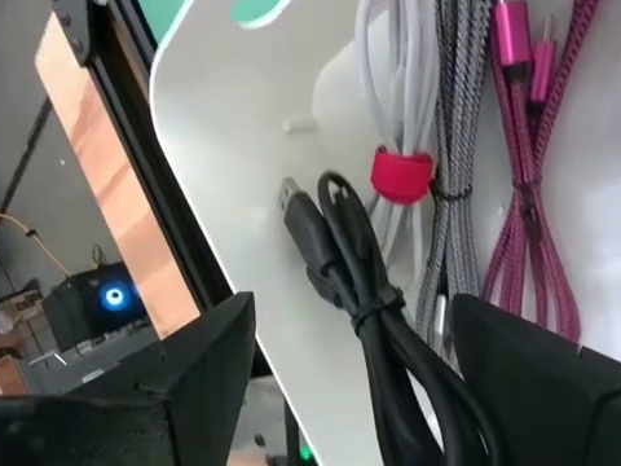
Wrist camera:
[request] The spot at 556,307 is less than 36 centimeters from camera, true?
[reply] Yes
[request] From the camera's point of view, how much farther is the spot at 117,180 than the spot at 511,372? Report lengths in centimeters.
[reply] Along the optical axis, the spot at 117,180 lies beyond the spot at 511,372 by 27.0 centimeters.
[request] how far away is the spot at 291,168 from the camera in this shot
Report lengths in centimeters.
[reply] The camera depth at the spot at 291,168 is 18.5 centimeters.
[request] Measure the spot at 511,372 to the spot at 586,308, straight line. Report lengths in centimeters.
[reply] Going straight from the spot at 511,372 to the spot at 586,308 covers 9.2 centimeters.
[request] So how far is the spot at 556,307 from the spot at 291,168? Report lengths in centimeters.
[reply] The real-world distance between the spot at 556,307 and the spot at 291,168 is approximately 11.8 centimeters.
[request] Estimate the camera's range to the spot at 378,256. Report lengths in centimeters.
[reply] Relative to the camera, the spot at 378,256 sits at a depth of 12.9 centimeters.
